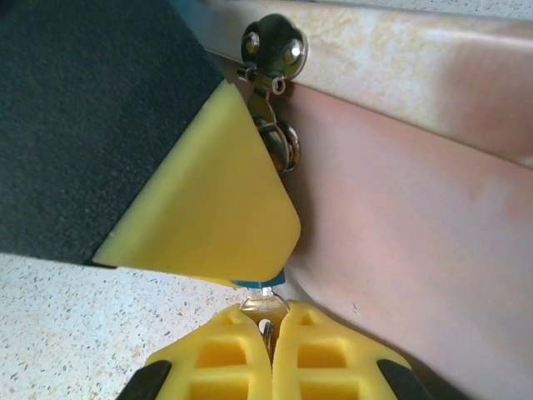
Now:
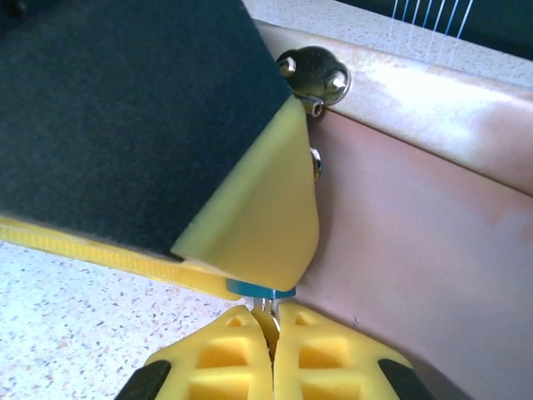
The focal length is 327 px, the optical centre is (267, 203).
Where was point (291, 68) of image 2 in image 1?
[255, 43]
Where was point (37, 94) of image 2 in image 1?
out of view
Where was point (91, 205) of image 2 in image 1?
moved
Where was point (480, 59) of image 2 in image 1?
out of view
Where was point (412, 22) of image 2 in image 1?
out of view
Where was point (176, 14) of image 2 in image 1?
moved
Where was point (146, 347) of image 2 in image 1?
hidden
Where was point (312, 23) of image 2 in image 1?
out of view
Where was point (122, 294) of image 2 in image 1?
[185, 304]
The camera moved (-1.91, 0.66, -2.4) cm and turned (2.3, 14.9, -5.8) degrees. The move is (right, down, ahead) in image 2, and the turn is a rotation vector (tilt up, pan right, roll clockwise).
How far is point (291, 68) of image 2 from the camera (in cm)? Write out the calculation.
Same point in image 1: (255, 43)
Lens distortion: small
With the camera's turn undone = (255, 43) rotated by (-2.3, -14.9, 5.8) degrees = (185, 49)
Parallax in x = 185 - 291 = -106 px
Pixels from centre = 185 - 267 = -82 px
Depth = (focal length * move right - pixels from centre * move ahead) / parallax = (327 * (-1.91) - (-82) * (-2.4)) / (-106) = (-624.57 - 196.8) / (-106) = -821.37 / (-106) = 7.7 cm
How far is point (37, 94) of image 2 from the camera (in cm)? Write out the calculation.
Same point in image 1: out of view, so can't triangulate
Depth by eye: about 4.2 cm
